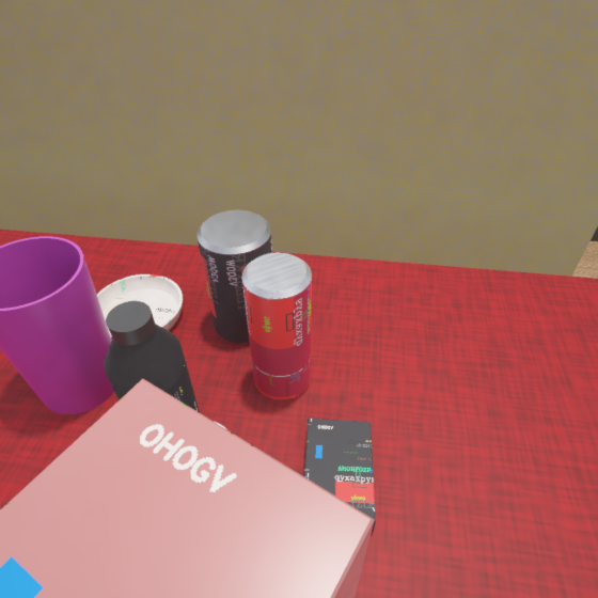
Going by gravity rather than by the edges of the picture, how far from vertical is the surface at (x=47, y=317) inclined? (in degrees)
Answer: 2°
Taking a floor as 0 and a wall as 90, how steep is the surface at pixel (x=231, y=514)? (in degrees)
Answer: 0°
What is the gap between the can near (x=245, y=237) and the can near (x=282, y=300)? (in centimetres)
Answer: 2.5 centimetres
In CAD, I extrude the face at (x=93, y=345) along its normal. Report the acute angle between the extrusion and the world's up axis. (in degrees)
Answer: 87°
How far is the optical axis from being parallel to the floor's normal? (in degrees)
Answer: 47°
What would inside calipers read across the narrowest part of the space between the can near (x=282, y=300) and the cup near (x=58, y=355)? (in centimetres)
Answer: 12.1 centimetres
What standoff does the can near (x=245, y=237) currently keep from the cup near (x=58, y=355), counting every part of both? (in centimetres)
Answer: 9.2 centimetres
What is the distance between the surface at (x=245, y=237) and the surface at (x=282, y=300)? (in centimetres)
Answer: 9.3 centimetres
